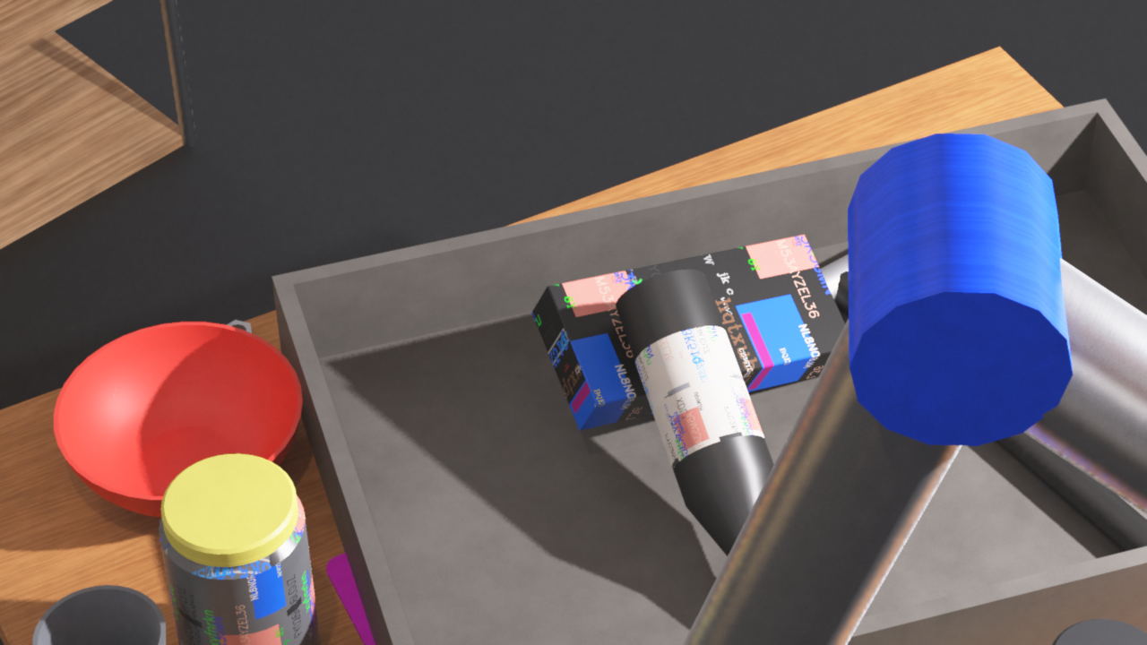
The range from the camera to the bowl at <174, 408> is 1.8 m.
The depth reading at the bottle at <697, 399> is 1.6 m.
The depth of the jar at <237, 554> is 1.5 m.
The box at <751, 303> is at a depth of 1.8 m.
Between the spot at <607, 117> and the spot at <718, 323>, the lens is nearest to the spot at <718, 323>.
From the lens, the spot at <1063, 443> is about 1.0 m away.
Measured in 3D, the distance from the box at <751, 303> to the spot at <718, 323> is 0.1 m.
